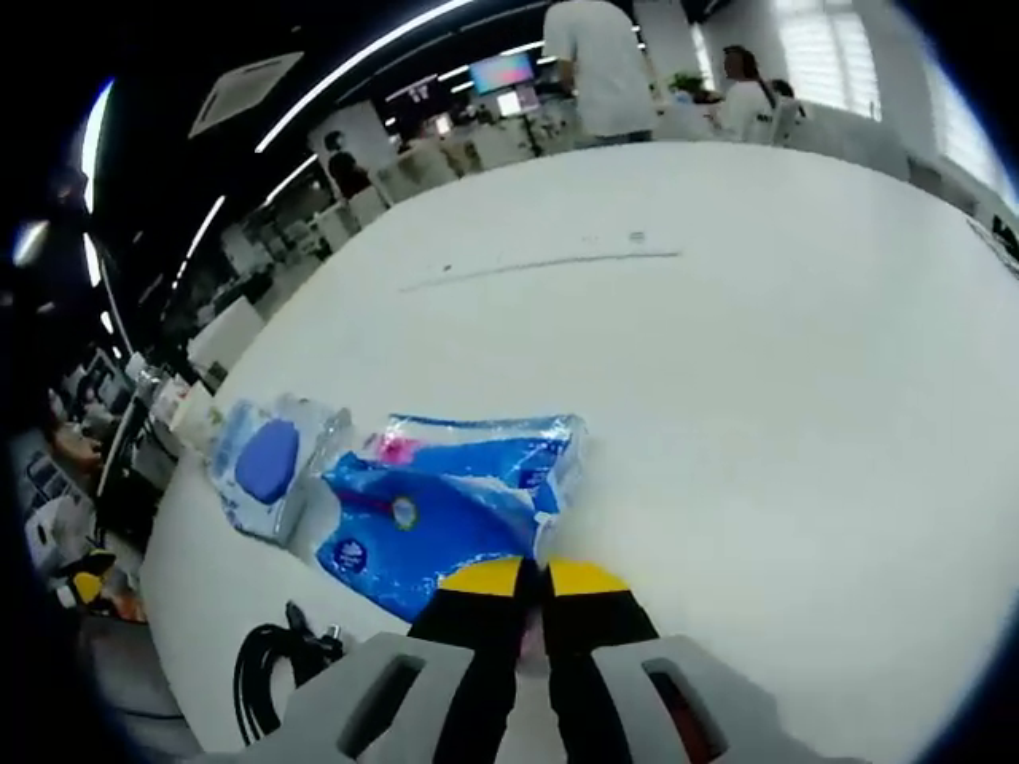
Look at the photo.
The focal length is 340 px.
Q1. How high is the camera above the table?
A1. 13.9 centimeters

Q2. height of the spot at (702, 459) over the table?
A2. 0.0 centimeters

